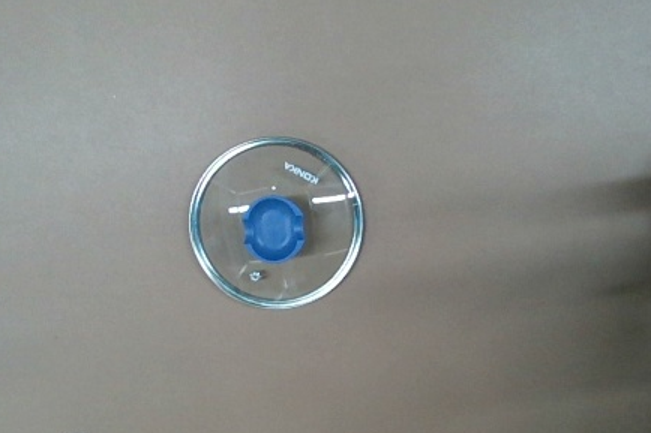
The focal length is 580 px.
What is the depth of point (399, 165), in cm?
57.5
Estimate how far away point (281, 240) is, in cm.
53.0
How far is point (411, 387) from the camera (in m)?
0.612
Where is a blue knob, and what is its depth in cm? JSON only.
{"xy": [273, 222], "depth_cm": 52.9}
